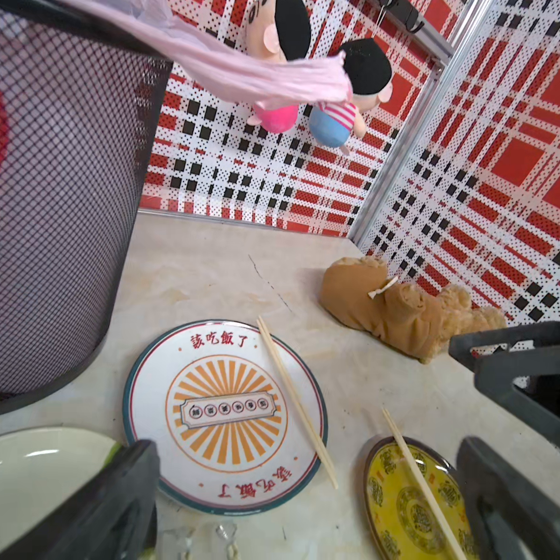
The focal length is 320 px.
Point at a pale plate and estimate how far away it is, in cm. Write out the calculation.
Pixel: (206, 391)
Opposite edges: (167, 332), (253, 513)
Span in the image = √((253 - 167)² + (513 - 332)²) = 200 px
Real span ≈ 18.4 cm
Depth = focal length × real span / span in the image = 320 × 18.4 / 200 = 29.4 cm
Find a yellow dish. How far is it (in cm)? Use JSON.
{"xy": [405, 528], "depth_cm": 30.7}
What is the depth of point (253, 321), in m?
0.450
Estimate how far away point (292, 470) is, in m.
0.291
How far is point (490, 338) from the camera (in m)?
0.233
